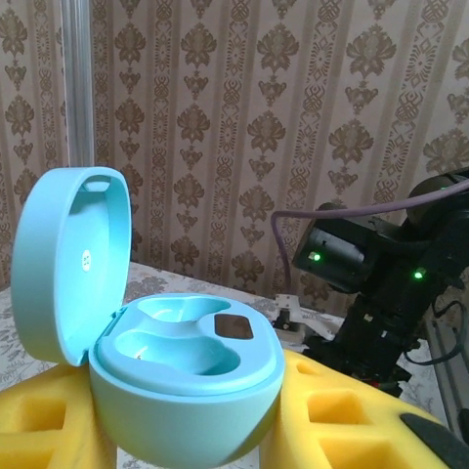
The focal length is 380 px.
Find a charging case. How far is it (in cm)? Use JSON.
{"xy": [165, 400], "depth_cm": 6.0}
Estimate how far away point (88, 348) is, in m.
0.078
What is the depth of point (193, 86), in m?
0.705
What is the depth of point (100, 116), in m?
0.811
